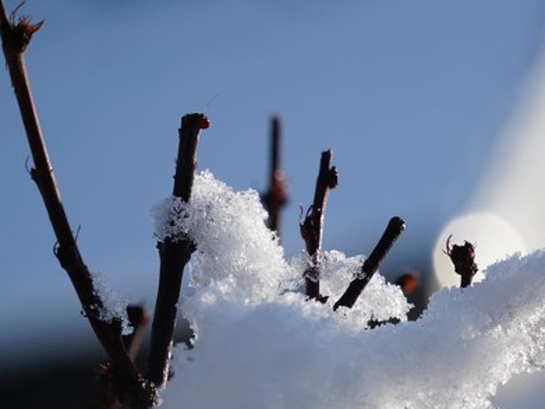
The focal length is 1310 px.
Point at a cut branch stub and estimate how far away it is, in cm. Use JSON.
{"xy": [173, 253], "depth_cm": 30.7}
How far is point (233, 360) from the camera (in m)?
0.290
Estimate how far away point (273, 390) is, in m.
0.288
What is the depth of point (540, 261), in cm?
32.4
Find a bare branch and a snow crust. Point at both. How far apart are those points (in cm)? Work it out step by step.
Bare branch: at (371, 264), depth ≈ 32.2 cm
Snow crust: at (339, 370), depth ≈ 29.4 cm
Offset in the image plane ≈ 2.5 cm
Depth offset = 32.2 - 29.4 = 2.8 cm
Total distance = sqrt(offset in the image plane^2 + depth offset^2) = sqrt(2.5^2 + 2.8^2) = 3.8 cm
